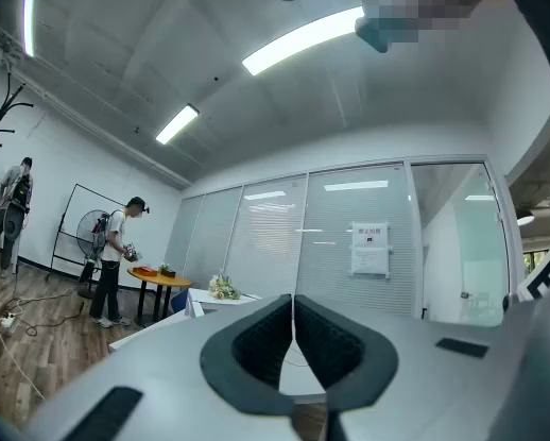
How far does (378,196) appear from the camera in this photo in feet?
4.50

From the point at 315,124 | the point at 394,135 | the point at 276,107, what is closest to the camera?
the point at 394,135

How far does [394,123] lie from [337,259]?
179.9 cm

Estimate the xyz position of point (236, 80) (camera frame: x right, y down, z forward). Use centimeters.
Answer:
(-67.7, -223.4, 205.0)

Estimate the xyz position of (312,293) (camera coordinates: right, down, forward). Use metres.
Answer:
(0.359, 0.726, 1.477)

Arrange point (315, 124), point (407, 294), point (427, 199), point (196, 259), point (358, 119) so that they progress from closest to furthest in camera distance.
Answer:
1. point (407, 294)
2. point (427, 199)
3. point (358, 119)
4. point (315, 124)
5. point (196, 259)

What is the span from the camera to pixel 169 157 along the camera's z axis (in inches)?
149.25

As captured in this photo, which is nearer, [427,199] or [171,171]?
[427,199]

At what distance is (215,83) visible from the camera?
84.46 inches

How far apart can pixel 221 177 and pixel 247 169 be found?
2.454 ft

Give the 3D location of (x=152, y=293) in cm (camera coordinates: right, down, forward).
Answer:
(-292.4, 173.8, 319.7)

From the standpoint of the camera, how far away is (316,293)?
4.767 feet

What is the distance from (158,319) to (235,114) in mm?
3925

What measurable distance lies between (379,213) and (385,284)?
0.65 metres

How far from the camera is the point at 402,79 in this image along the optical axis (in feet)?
4.41

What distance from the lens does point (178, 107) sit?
2.70 m

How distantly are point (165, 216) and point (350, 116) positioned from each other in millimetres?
4565

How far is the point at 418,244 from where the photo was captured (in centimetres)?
105.5

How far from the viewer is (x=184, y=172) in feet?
13.71

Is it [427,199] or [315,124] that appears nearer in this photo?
[427,199]

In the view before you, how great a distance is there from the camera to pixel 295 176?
204.4 centimetres

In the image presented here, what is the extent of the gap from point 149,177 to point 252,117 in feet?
9.66

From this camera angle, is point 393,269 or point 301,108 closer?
point 393,269
